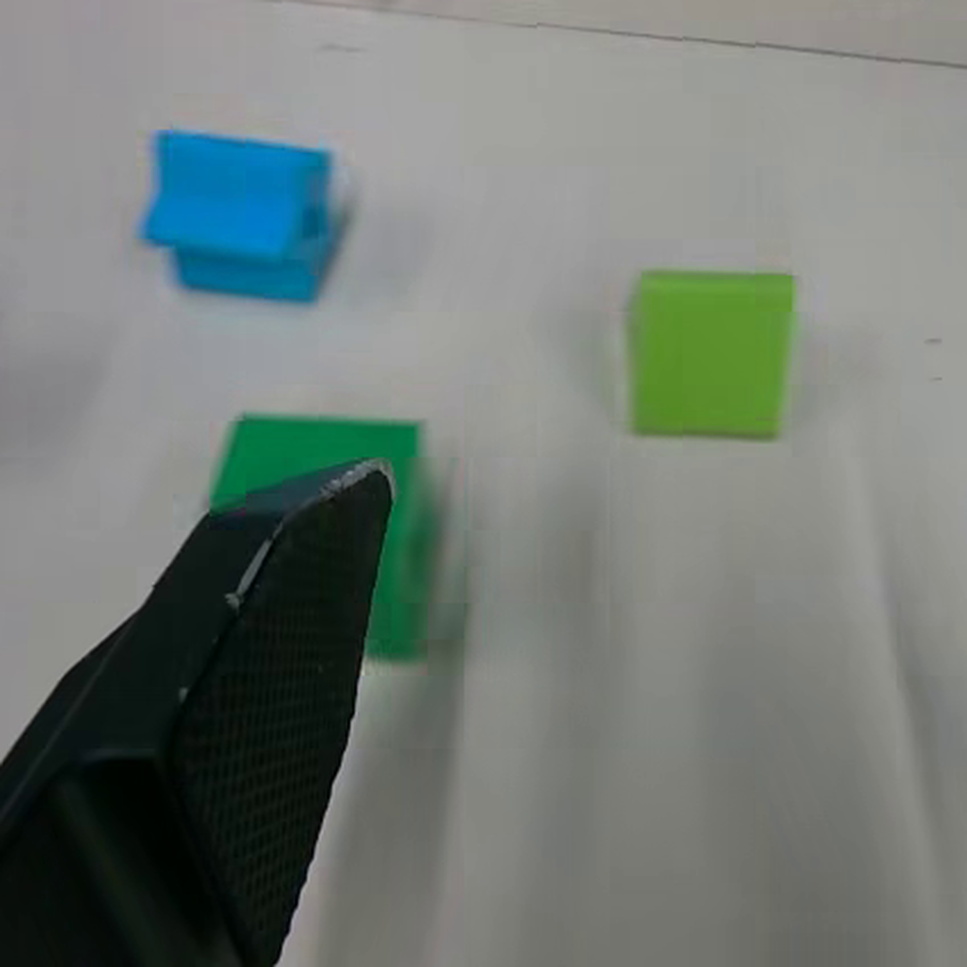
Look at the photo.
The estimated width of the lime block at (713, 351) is 32 millimetres.
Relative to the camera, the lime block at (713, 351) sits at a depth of 175 millimetres.
